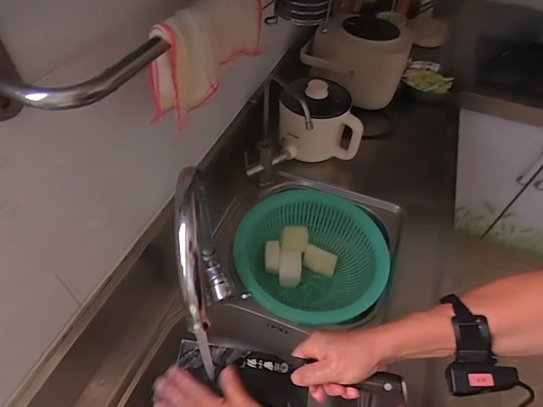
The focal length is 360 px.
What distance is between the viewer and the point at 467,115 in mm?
1109

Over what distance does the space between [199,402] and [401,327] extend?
0.272 m

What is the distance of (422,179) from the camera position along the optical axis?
4.309 feet

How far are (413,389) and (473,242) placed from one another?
37.64 inches

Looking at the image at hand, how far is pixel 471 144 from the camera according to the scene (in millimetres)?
1199

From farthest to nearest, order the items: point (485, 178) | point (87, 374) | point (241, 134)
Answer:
point (485, 178), point (241, 134), point (87, 374)

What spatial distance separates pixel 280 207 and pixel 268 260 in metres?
0.122

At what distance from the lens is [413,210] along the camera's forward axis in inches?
55.72

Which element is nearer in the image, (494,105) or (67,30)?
(67,30)

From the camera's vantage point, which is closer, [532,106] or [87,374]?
[87,374]

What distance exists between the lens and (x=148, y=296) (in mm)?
693

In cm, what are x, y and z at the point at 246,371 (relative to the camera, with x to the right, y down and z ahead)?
(-3.2, 22.1, 46.9)

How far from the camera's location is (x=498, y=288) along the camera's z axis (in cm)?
40.5

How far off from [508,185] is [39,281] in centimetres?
140.6

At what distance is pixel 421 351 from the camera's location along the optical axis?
419 mm

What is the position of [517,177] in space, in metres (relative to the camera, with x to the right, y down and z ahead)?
(0.860, -0.091, 1.236)

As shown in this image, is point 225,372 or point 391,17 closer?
point 225,372

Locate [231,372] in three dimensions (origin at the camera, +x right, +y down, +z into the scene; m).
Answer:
(-0.051, 0.217, 0.459)

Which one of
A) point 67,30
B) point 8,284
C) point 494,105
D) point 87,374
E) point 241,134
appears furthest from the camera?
point 494,105

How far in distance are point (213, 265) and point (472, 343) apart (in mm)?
389

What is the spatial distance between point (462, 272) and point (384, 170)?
643 mm

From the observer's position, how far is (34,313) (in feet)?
1.550

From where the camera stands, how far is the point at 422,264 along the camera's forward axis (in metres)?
1.538
